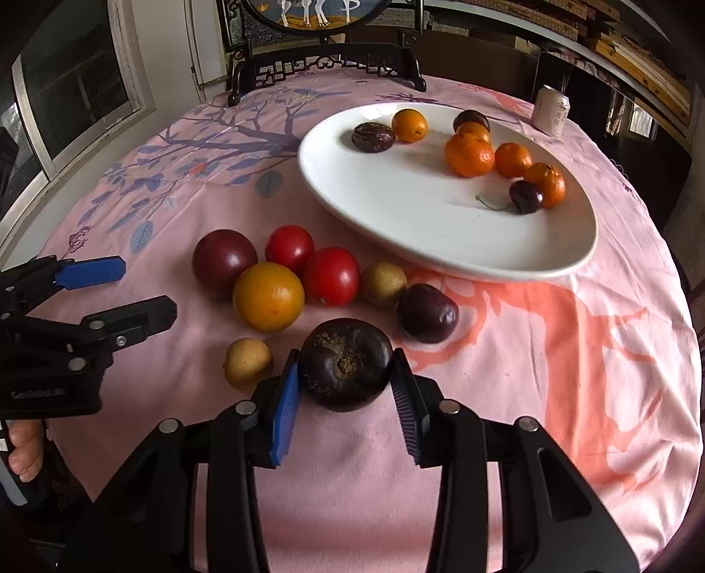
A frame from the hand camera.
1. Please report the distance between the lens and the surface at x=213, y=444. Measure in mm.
57 mm
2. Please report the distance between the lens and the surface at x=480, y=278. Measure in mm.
122 mm
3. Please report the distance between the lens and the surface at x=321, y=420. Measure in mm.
114 mm
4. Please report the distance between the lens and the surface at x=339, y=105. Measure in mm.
325 mm
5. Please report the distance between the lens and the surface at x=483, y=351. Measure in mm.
129 mm
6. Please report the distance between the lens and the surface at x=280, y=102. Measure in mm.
368 mm
